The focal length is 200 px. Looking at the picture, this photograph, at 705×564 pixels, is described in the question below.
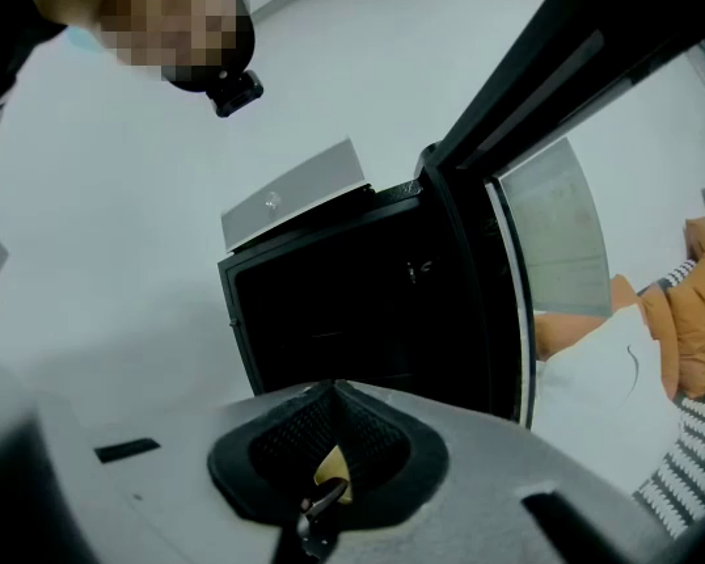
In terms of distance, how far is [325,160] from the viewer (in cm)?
21.1

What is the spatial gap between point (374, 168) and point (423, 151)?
1.489 feet

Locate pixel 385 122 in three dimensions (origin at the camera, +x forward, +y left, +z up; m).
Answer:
(0.545, -0.118, 0.517)

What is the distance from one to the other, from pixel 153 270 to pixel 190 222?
23.0 centimetres

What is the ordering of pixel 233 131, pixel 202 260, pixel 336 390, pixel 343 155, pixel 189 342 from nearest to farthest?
pixel 336 390 < pixel 343 155 < pixel 189 342 < pixel 202 260 < pixel 233 131

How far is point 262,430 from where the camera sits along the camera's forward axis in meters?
0.056

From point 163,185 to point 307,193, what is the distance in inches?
26.04

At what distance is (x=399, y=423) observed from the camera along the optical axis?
65mm

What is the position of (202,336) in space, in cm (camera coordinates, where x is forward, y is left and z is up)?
(50.6, 46.8, -17.1)

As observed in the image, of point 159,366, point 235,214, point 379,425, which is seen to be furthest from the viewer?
point 159,366

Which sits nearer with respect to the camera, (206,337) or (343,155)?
(343,155)

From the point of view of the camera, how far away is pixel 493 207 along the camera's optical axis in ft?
0.447

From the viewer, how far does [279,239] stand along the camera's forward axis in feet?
0.848

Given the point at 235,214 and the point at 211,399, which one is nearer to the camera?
the point at 235,214

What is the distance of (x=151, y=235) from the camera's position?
1.343 feet

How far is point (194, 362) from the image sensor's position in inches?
18.02

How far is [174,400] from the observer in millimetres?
368

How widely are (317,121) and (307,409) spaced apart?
0.826 metres

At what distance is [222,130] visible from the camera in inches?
26.40

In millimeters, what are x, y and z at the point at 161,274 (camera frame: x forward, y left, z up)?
(426, 550, 24)

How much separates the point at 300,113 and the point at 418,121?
43.3cm

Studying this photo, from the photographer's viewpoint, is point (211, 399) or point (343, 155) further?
point (211, 399)

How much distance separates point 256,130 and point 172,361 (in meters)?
0.895
